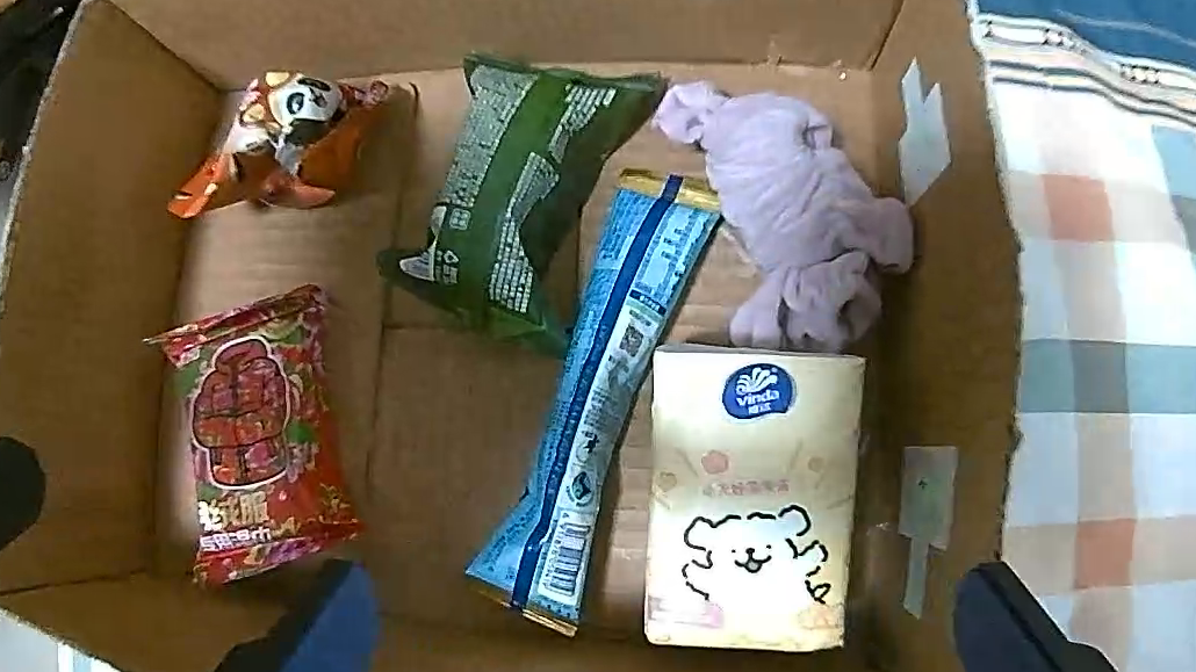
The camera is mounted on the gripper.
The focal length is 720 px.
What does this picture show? It shows an open cardboard box holding several wrapped packets, a pack with a Vinda logo and a crumpled pale purple cloth item.
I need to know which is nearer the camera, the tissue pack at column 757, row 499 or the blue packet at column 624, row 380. tissue pack
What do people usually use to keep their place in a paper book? A bookmark
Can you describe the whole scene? A cardboard box seen from above holds colourful packets, a cream pack with a cartoon dog-like face and a bunched-up pale purple item. Checked fabric lies to the right of the box, and dark gripper tips show near the bottom edge.
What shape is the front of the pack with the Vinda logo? Rectangular
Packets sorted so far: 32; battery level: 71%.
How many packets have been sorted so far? So far, 32 packets have been sorted.
